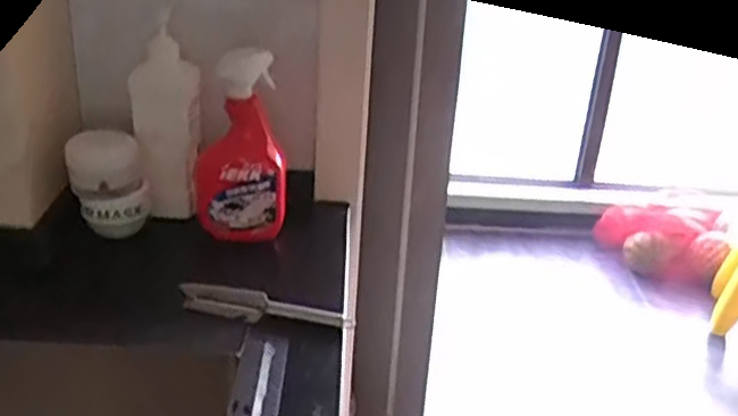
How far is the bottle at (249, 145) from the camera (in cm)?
97.7
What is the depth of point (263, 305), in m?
0.859
